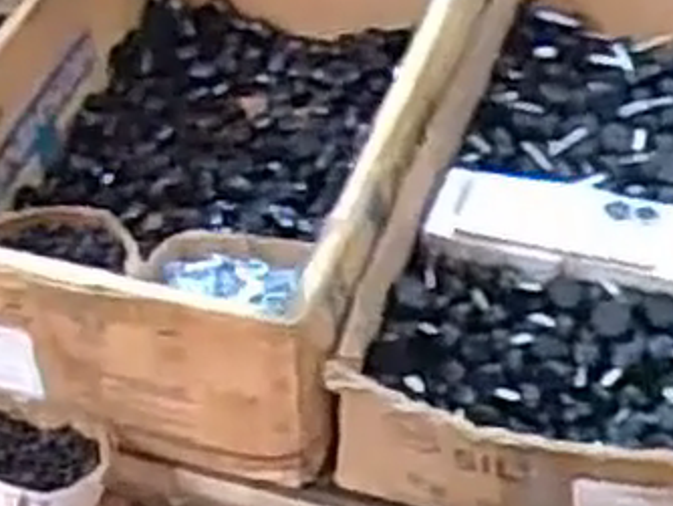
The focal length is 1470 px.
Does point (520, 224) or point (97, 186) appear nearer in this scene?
point (520, 224)

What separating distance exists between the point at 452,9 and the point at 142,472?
447 millimetres

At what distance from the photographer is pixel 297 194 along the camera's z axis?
1273 mm

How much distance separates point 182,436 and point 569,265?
328 mm

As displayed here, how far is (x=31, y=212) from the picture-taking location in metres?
1.20

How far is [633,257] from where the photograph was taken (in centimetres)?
114.0

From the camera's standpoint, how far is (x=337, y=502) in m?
1.09

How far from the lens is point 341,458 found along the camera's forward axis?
1056mm

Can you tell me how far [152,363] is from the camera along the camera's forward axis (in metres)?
1.04

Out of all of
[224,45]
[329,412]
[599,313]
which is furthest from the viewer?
[224,45]

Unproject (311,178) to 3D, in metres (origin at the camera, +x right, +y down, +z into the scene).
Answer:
(-0.022, -0.065, 1.290)

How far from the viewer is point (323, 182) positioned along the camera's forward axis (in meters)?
1.28

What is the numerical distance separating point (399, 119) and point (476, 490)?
297mm

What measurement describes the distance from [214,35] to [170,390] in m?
0.49

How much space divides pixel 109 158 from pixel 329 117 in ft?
0.67

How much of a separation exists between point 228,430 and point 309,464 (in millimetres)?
70

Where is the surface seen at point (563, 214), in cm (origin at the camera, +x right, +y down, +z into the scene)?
(18.0, -3.0, 117.7)

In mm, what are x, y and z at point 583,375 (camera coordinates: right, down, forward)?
(186, 93, 1111)

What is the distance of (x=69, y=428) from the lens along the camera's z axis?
110.3 cm

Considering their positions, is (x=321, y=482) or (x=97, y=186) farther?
(x=97, y=186)

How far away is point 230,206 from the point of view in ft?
4.18

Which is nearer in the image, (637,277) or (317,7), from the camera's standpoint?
(637,277)

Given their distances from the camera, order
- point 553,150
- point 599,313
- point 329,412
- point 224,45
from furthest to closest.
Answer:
point 224,45, point 553,150, point 599,313, point 329,412
